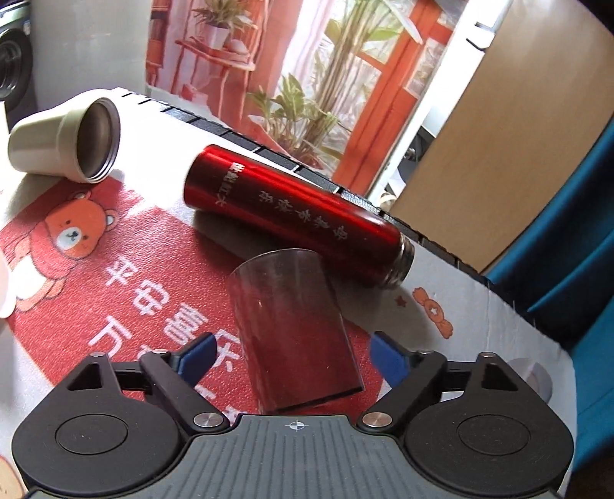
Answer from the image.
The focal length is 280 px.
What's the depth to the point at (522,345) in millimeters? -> About 273 millimeters.
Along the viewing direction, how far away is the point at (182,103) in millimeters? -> About 987 millimeters.
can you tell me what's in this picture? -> a black gripper is reaching over a table with a red and white patterned cover, where a few drink containers are lying around near a window-like scene with plants.
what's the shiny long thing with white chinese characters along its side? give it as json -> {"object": "red flask"}
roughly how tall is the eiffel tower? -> about 330 metres
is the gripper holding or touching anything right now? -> it doesn't look like it's holding anything, though a see-through cup sits between its open fingers.
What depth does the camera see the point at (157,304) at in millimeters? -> About 195 millimeters.
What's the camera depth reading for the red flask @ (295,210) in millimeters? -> About 214 millimeters.
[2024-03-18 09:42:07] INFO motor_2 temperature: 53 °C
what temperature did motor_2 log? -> motor_2 logged 53 °c.
